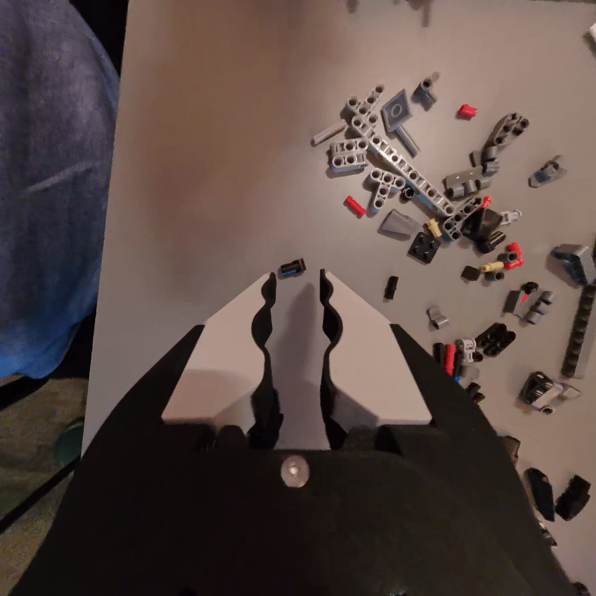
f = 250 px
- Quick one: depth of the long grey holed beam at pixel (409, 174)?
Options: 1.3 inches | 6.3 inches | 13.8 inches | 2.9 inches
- 6.3 inches
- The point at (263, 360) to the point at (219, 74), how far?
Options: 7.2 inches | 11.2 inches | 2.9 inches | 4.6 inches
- 7.2 inches
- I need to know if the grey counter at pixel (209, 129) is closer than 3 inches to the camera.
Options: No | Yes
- No
